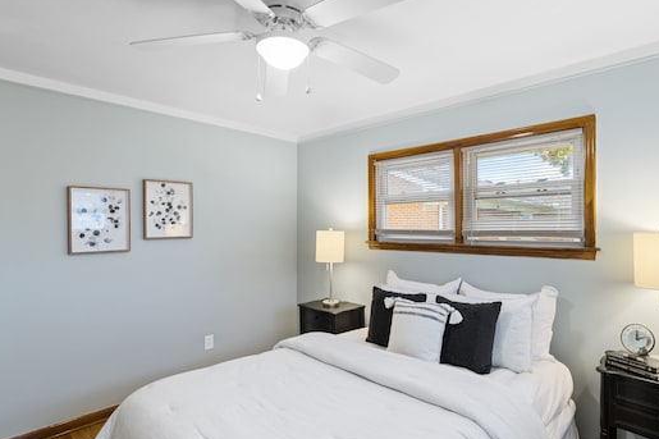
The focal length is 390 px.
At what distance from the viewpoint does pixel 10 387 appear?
2738 mm

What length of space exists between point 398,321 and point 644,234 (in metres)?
1.40

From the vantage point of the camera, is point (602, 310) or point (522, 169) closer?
point (602, 310)

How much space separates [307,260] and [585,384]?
2.72 metres

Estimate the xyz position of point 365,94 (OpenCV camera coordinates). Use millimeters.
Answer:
(284, -967, 3027)

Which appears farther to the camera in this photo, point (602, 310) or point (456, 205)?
point (456, 205)

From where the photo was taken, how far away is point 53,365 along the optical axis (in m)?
2.89

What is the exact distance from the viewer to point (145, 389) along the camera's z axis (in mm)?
1972

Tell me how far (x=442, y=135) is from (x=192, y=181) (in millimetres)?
2200

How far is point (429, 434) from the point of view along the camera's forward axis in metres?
1.44

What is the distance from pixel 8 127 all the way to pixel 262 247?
214 centimetres

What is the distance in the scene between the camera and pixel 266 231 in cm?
410

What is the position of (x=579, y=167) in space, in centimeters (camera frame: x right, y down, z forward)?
(159, -33, 238)

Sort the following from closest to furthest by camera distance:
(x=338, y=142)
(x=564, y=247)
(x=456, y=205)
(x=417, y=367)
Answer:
1. (x=417, y=367)
2. (x=564, y=247)
3. (x=456, y=205)
4. (x=338, y=142)

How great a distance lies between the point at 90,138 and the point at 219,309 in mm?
1750

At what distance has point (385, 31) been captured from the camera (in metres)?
2.07

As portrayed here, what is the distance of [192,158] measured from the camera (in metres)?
3.60

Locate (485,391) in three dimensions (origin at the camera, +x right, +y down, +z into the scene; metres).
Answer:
(0.70, 0.77, 1.69)

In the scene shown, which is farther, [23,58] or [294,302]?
[294,302]

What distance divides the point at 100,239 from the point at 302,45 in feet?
7.56

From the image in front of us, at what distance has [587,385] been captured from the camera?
229 centimetres

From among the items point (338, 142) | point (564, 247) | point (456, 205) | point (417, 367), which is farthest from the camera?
point (338, 142)

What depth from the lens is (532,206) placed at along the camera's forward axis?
2.59 metres
